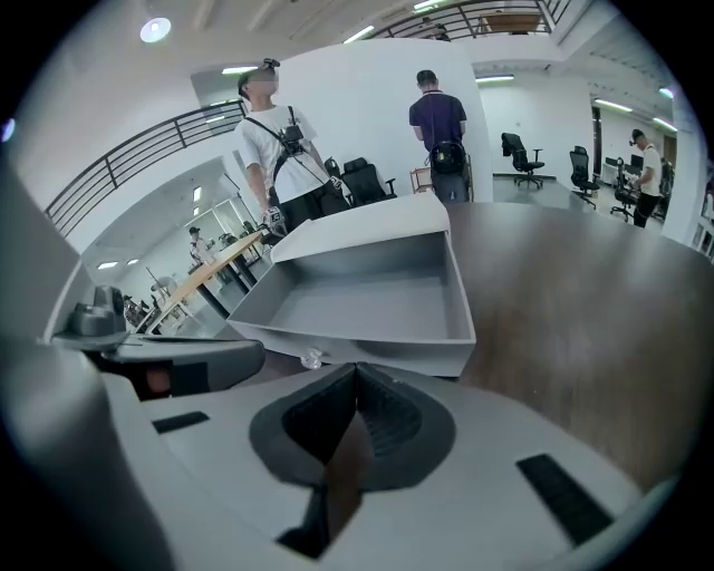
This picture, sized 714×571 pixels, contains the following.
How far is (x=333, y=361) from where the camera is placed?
14.7cm

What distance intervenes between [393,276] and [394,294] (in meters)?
0.034

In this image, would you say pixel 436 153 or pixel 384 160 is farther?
pixel 384 160

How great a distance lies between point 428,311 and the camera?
15.8cm

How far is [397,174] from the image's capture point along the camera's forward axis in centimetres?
202.2

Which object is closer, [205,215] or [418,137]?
[418,137]

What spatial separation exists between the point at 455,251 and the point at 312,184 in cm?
94.6

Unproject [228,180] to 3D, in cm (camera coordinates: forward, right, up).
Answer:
(220.1, -221.7, 176.8)

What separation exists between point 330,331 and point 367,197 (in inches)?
93.17

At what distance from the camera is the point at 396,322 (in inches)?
6.41

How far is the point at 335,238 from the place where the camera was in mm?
216

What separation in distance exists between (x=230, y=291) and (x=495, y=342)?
3.467 m

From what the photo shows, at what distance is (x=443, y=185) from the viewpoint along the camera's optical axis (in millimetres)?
1242

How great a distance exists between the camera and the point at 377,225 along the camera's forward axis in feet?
0.654

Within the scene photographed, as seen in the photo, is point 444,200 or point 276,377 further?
point 444,200

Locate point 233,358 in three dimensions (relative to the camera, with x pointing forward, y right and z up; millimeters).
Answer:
(88, -79, -48)

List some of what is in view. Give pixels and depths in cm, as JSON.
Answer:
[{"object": "drawer", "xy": [364, 300], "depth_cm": 20.2}]

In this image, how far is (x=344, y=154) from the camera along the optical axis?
215.7 cm
